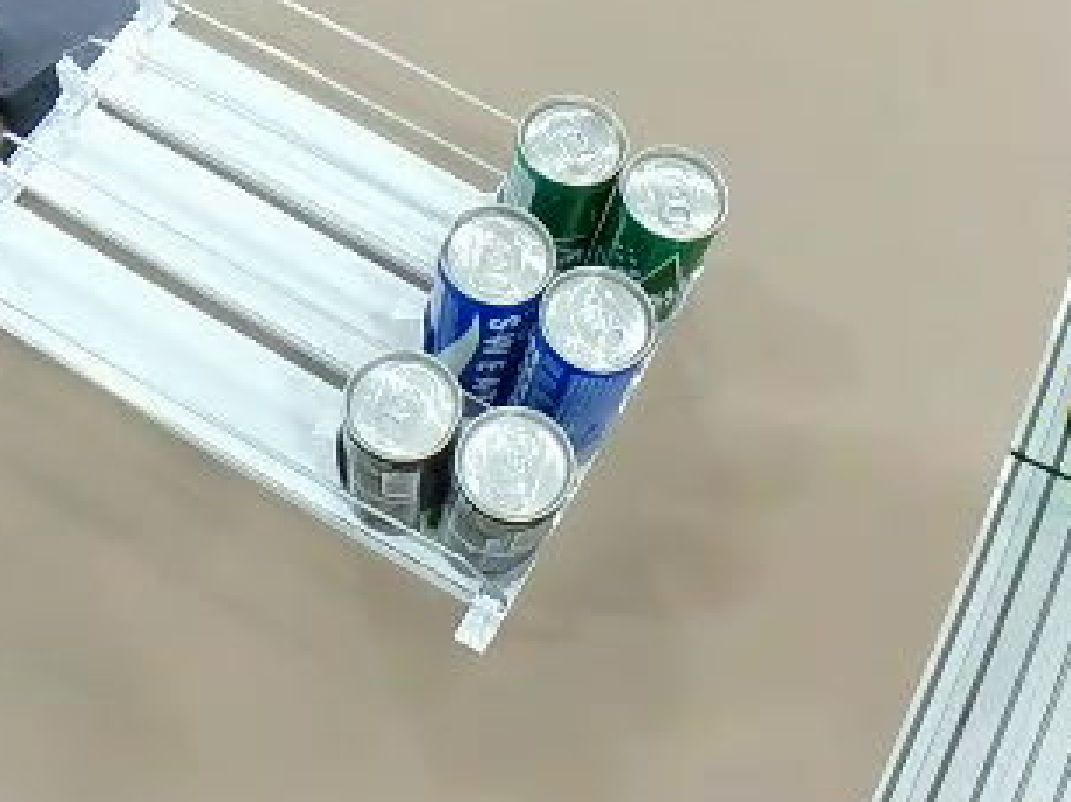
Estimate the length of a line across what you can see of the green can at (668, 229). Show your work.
True size ≈ 4.6 cm
Edge pixels: (618, 202), (704, 249)
Size in pixels = √((704 − 618)² + (249 − 202)²) = 98 px
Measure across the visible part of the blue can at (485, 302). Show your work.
True size ≈ 4.6 cm
Edge pixels: (437, 287), (537, 318)
Size in pixels = √((537 − 437)² + (318 − 287)²) = 105 px
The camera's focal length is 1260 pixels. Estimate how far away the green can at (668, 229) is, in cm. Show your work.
Distance = focal length × true size ÷ size in pixels = 1260 × 4.6 ÷ 98 = 59.1 cm
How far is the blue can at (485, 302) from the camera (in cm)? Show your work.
Distance = focal length × true size ÷ size in pixels = 1260 × 4.6 ÷ 105 = 55.2 cm
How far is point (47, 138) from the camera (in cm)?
68.2
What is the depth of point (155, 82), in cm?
70.4
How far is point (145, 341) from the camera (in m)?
0.65
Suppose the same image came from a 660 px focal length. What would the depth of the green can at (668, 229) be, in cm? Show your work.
Distance = focal length × true size ÷ size in pixels = 660 × 4.6 ÷ 98 = 31.0 cm
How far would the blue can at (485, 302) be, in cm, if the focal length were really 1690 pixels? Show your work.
Distance = focal length × true size ÷ size in pixels = 1690 × 4.6 ÷ 105 = 74.0 cm
